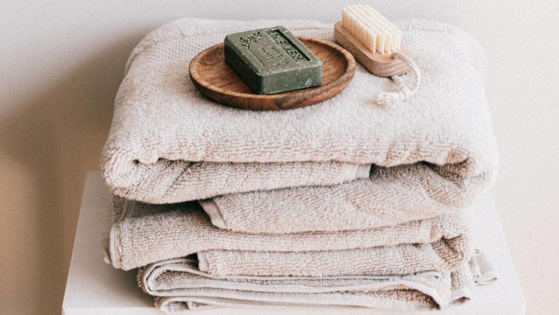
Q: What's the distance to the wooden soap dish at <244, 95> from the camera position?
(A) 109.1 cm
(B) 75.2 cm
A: B
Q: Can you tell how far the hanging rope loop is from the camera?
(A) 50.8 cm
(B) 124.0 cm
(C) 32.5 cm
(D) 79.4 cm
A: D
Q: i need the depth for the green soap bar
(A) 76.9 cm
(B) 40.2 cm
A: A
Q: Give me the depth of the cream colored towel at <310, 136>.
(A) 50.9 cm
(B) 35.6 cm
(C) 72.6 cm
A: C
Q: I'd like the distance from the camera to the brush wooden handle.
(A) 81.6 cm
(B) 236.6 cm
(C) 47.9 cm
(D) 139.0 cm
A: A
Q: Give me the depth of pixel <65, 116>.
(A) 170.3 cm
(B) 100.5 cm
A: B
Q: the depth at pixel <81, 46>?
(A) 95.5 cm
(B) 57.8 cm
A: A
